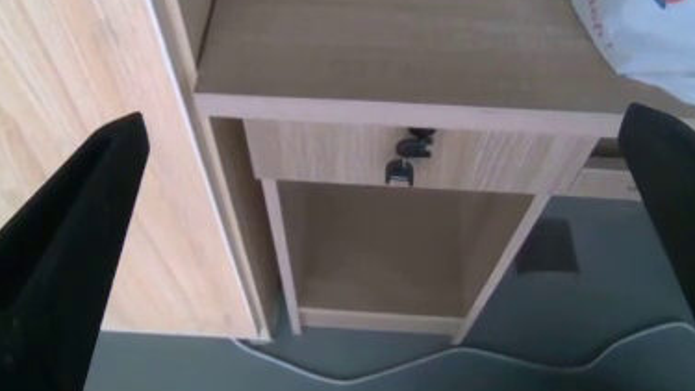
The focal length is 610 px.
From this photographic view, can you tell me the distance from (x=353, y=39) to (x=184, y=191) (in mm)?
228

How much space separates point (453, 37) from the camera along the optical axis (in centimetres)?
48.2

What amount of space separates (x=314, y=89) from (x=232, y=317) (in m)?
0.532

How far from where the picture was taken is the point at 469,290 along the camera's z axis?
3.090 ft

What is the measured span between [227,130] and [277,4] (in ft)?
0.405

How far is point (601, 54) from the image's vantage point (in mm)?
477

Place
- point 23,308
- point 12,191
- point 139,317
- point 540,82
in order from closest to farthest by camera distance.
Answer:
point 23,308, point 540,82, point 12,191, point 139,317

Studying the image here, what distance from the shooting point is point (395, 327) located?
105.1 centimetres

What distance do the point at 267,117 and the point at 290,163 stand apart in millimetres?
92

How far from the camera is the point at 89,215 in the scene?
0.102m

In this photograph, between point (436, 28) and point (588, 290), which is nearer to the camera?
point (436, 28)

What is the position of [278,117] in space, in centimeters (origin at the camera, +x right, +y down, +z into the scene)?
(-5.2, -5.9, 46.6)

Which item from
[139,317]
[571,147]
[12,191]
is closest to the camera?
[571,147]

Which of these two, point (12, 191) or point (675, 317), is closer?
point (12, 191)

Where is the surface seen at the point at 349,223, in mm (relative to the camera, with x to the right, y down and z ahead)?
(3, 47, 1057)

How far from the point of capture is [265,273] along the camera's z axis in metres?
0.887

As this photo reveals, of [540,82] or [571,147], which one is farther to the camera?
[571,147]

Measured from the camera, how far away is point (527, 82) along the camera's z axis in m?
0.460

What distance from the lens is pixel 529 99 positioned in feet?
1.484

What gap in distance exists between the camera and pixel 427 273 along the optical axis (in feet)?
3.333

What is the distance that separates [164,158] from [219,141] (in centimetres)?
5.3

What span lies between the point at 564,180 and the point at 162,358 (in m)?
0.774

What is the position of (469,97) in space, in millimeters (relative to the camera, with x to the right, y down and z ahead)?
(89, -72, 451)
